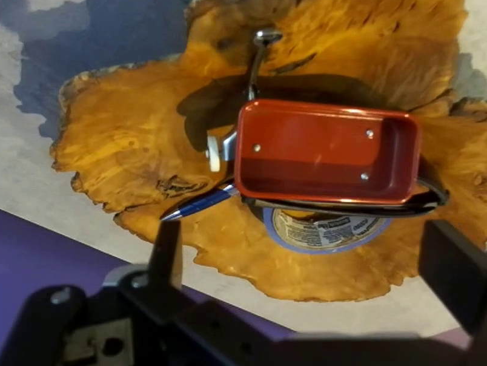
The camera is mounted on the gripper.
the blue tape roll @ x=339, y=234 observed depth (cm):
33.7
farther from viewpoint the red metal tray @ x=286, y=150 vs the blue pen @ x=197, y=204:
blue pen
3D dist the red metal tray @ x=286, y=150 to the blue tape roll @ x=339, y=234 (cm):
12.7
